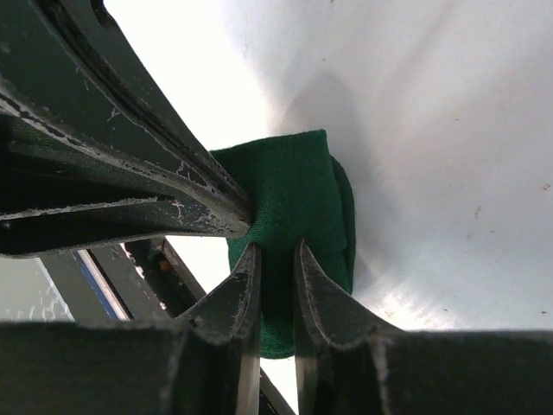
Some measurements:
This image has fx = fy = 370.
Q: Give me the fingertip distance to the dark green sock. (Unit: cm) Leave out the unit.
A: 3.5
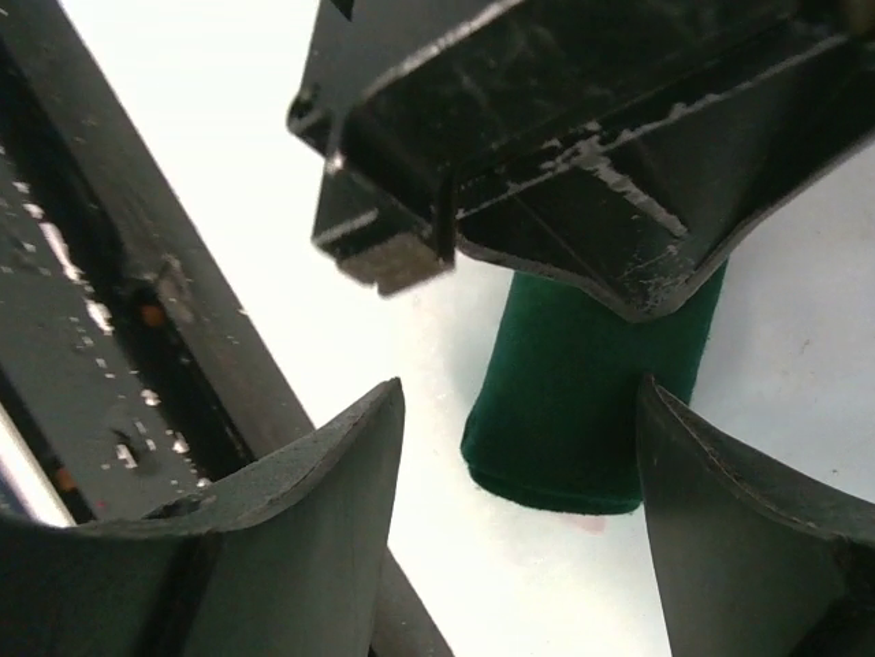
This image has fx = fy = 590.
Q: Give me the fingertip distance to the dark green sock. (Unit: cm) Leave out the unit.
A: 1.4
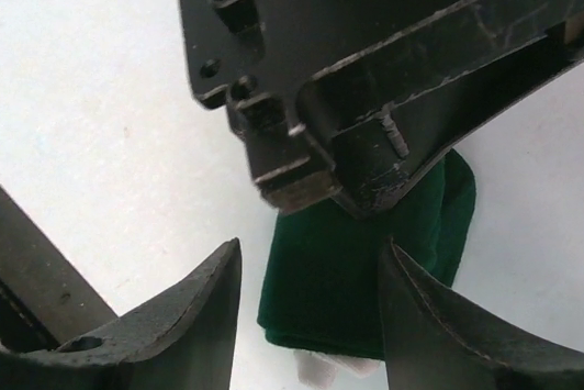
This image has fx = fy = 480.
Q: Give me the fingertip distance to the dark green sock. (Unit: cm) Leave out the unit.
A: 1.7
